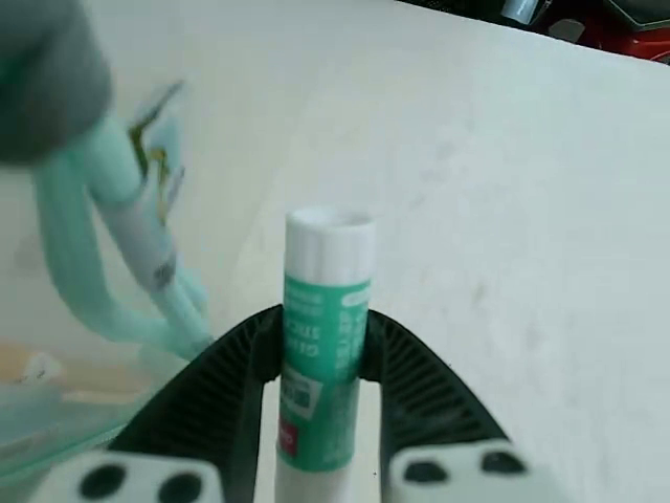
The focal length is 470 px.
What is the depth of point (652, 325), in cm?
24.9
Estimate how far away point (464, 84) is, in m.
0.34
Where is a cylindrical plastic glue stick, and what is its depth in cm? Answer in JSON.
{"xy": [324, 346], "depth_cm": 12.2}
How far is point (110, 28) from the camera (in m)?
0.34
